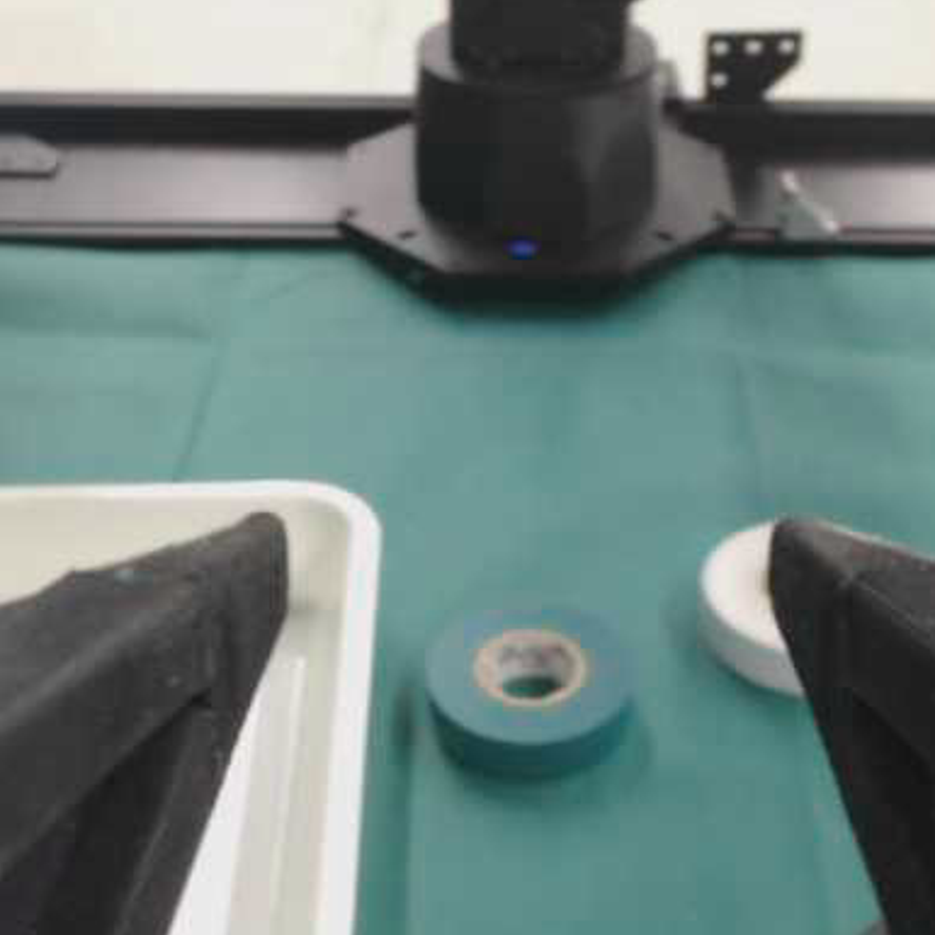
Prompt: What's the minimum gripper opening that fits around the teal roll located at [528, 686]?
1. 6.7 cm 2. 0.8 cm 3. 3.3 cm 4. 1.6 cm
Response: 1.

